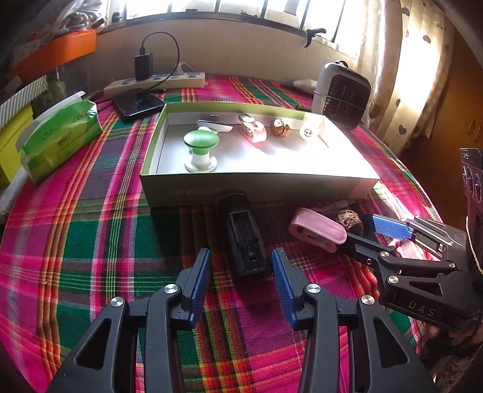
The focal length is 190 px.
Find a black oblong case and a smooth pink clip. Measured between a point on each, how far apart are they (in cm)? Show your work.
Black oblong case: at (246, 242), depth ~ 12.0 cm
Smooth pink clip: at (317, 231), depth ~ 13.2 cm
Gap across the image ~ 5.4 cm
Depth gap = 13.2 - 12.0 = 1.2 cm
Straight-line distance = sqrt(gap across the image**2 + depth gap**2) = sqrt(5.4**2 + 1.2**2) = 5.5 cm
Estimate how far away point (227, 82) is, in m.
0.418
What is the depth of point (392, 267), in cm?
8.8
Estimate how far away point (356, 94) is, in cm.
26.3
